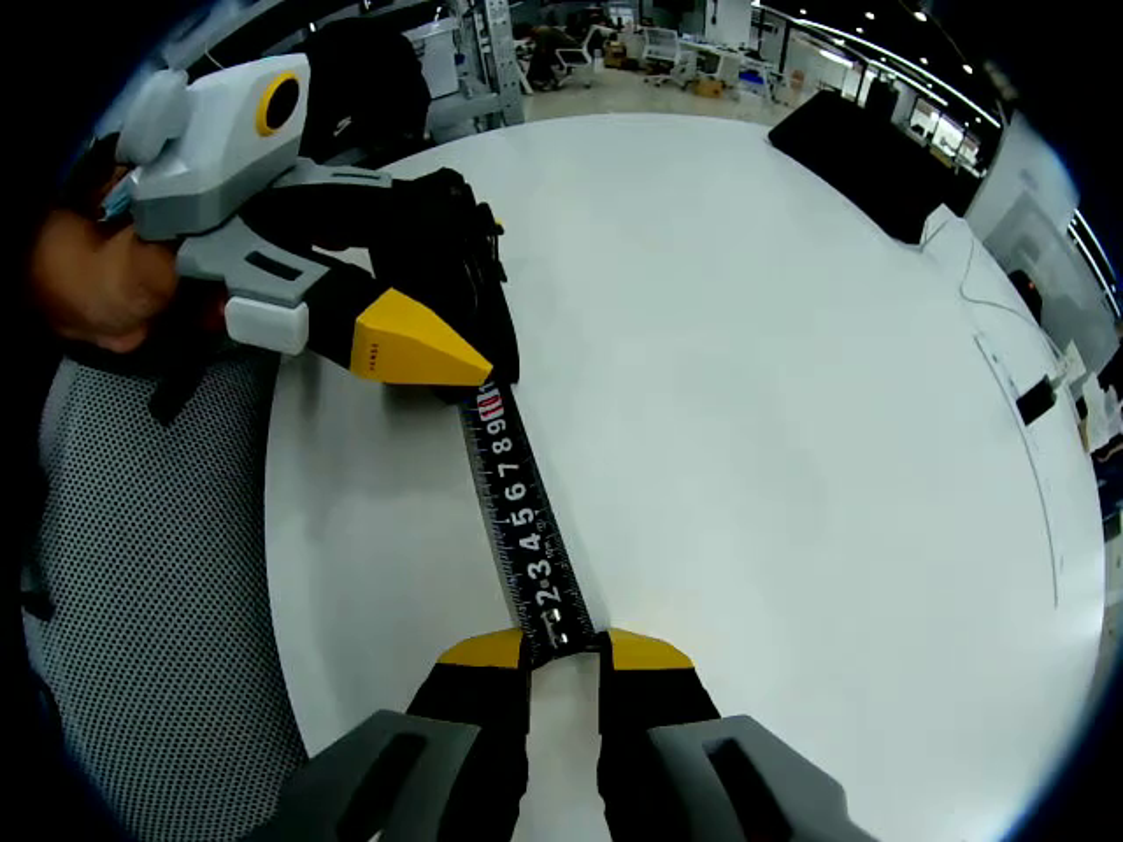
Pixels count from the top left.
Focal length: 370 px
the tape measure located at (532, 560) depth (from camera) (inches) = 4.4
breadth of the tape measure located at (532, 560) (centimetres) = 2.2
